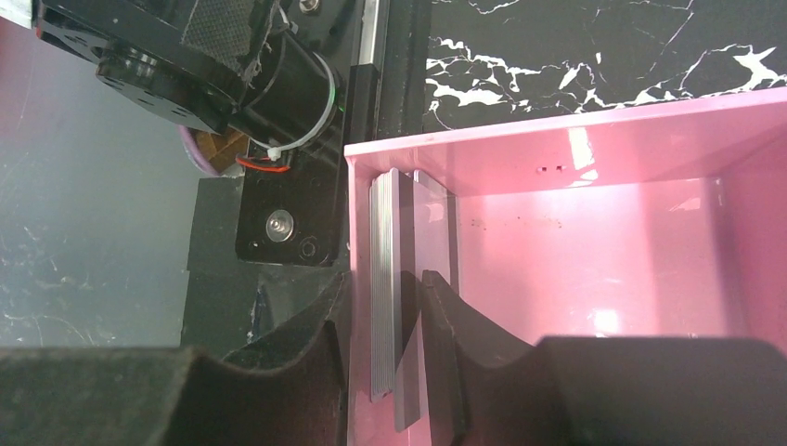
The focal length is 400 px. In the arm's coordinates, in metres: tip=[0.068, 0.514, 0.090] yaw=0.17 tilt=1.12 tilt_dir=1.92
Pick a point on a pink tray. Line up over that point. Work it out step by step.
Pink tray: at (624, 243)
Spot straight below the gripper: (373, 274)
Offset right in the image ≈ 0.096 m
Offset up in the image ≈ 0.016 m
Image right, in the arm's axes = (cos(yaw), sin(yaw)) = (cos(0.17), sin(0.17)) = (0.986, 0.169)
Image up, in the arm's axes = (-sin(yaw), cos(yaw)) = (-0.169, 0.986)
Move = offset right * image right + offset up * image up = 0.096 * (0.986, 0.169) + 0.016 * (-0.169, 0.986) = (0.092, 0.032) m
New position = tip + move = (0.068, 0.514) + (0.092, 0.032) = (0.160, 0.546) m
Length of the move = sqrt(0.092^2 + 0.032^2) = 0.097 m
Lined up before moving (within 0.02 m)? 0.097 >= 0.02, so no
